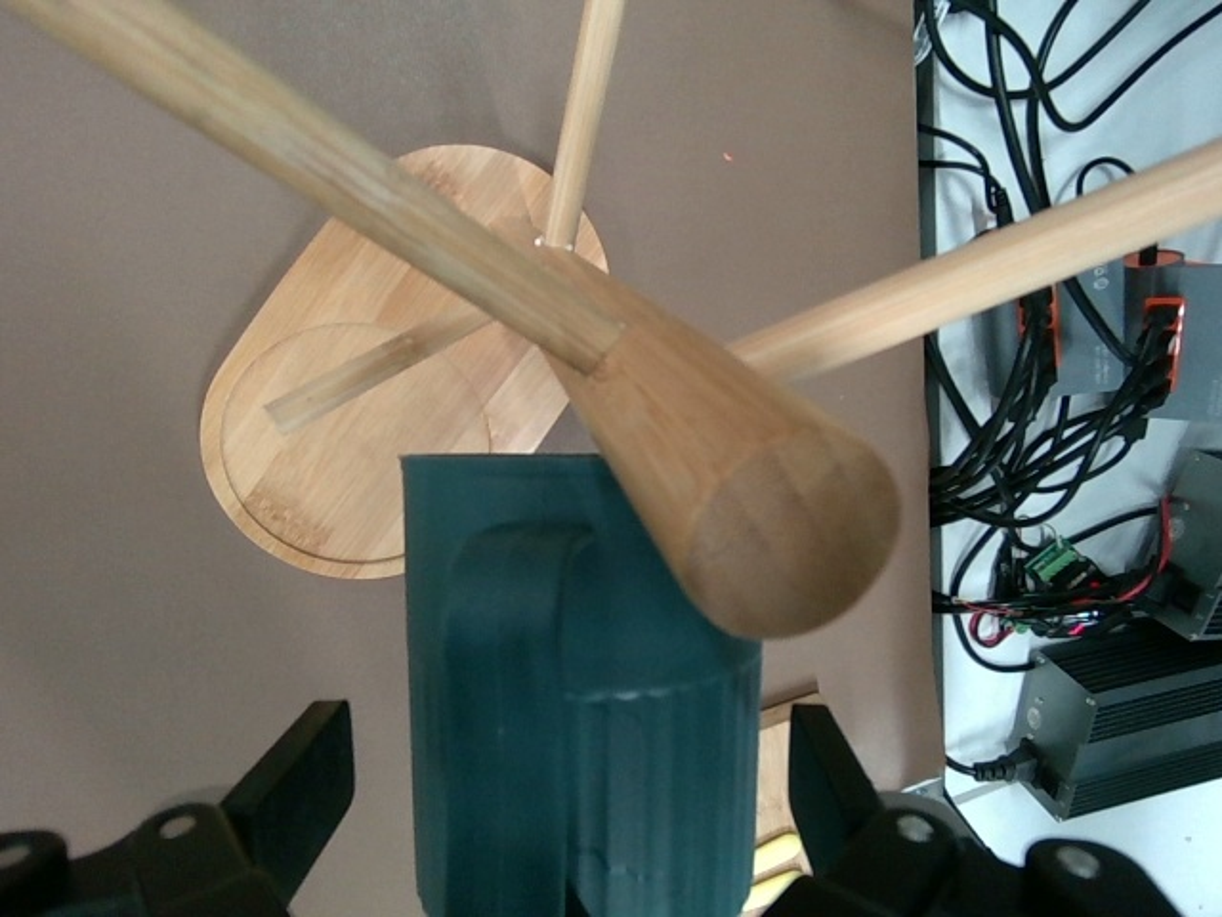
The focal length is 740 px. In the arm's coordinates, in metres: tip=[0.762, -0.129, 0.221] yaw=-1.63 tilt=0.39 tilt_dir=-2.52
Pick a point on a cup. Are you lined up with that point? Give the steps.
Cup: at (573, 705)
Spot straight below the gripper: (482, 435)
Offset right in the image ~ -0.006 m, after correcting for the viewing angle (in raw pixels, the point is right of the landing spot)
Offset up in the image ~ 0.043 m, after correcting for the viewing angle (in raw pixels, the point is below the landing spot)
Image right, in the arm's axes = (cos(yaw), sin(yaw)) = (cos(-1.63), sin(-1.63)) = (-0.059, -0.998)
Image up, in the arm's axes = (-sin(yaw), cos(yaw)) = (0.998, -0.059)
Move = offset right * image right + offset up * image up = -0.006 * (-0.059, -0.998) + 0.043 * (0.998, -0.059) = (0.043, 0.003) m
Goal = tip + move = (0.762, -0.129) + (0.043, 0.003) = (0.805, -0.126) m
Length of the move = sqrt(0.043**2 + 0.003**2) = 0.043 m
Lined up (within 0.02 m)? 0.043 >= 0.02, so no
